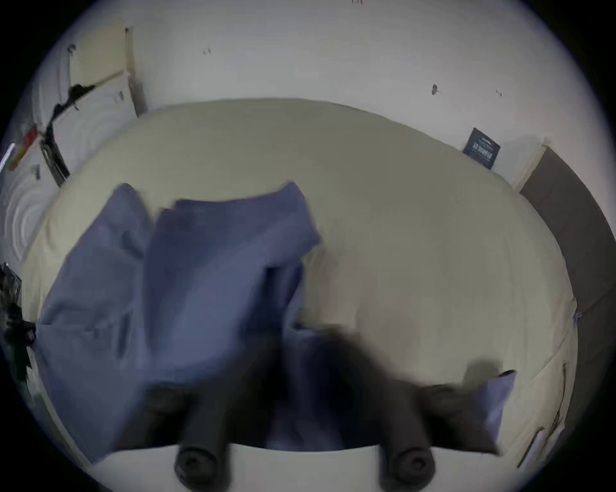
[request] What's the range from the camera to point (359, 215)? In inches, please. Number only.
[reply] 8.0
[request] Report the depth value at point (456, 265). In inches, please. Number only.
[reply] 6.9
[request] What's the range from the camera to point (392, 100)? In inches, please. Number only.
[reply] 19.6
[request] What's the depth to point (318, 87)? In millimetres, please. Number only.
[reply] 540
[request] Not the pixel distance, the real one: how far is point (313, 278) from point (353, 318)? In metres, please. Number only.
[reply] 0.047
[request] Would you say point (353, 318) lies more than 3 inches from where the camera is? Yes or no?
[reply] Yes.
